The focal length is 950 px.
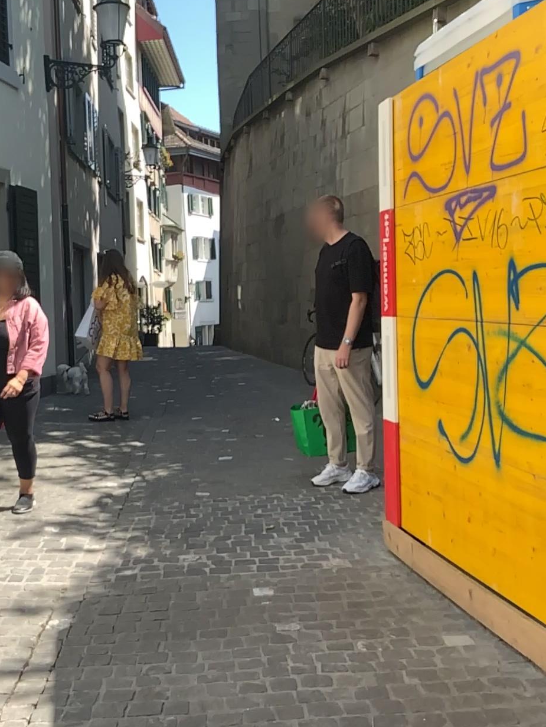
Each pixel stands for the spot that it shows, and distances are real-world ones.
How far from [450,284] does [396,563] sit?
1.36 m

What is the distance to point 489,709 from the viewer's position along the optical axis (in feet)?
9.65

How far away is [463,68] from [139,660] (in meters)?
2.48

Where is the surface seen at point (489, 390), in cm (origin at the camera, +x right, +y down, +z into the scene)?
(79, 10, 354)

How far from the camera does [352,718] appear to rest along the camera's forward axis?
290 cm

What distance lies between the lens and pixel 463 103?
3620 mm

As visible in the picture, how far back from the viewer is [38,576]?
437 centimetres

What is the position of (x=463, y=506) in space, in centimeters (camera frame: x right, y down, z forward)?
(75, 57, 383)

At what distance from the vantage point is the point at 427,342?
414 cm

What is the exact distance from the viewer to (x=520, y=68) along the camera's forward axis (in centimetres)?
314

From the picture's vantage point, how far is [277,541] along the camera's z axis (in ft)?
15.9

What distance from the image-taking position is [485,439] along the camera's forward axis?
141 inches

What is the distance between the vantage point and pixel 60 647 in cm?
353

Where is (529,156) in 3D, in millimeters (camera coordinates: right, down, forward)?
(821, -664, 3096)
